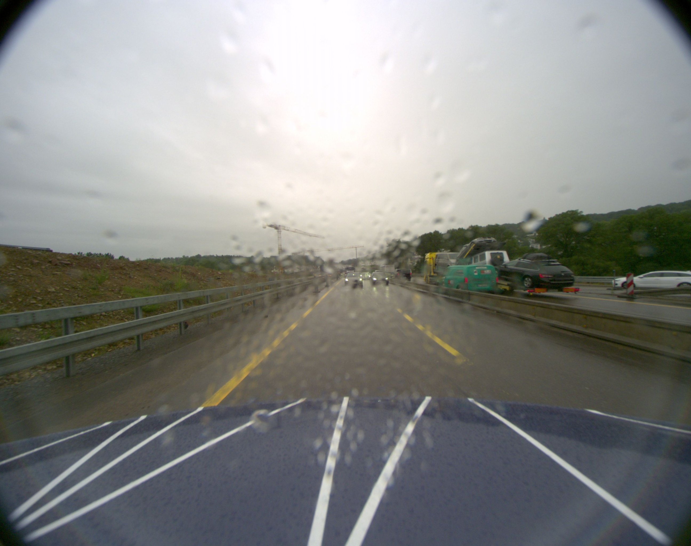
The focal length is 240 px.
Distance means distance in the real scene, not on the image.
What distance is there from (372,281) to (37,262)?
24764 mm

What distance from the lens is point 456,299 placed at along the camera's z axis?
1214 cm

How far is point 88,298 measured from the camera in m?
10.1

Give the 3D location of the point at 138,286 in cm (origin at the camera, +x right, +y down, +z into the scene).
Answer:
(-1152, 59, 1342)

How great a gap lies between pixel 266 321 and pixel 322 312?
2346 mm

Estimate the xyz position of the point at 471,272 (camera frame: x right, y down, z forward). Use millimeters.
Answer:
(6454, -182, 12608)

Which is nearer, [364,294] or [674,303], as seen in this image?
[674,303]

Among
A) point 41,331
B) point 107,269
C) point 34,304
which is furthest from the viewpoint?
point 107,269

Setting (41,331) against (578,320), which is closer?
(41,331)

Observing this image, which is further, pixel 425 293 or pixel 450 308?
pixel 425 293

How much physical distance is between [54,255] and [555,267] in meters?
23.8

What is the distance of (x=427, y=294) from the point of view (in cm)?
1609

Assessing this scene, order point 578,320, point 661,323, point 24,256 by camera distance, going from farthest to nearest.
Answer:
point 24,256
point 661,323
point 578,320

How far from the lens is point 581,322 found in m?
5.52

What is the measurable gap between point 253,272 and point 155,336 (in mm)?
27939

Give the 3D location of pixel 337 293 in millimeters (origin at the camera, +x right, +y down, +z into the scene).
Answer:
(-672, 1364, 18332)

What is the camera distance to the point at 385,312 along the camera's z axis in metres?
9.89

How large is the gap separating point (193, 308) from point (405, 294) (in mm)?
13480

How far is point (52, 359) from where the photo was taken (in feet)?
11.4

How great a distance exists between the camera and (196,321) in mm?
6641

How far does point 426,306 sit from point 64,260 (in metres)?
17.0

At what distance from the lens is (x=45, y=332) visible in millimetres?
3554

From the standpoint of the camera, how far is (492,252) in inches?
645
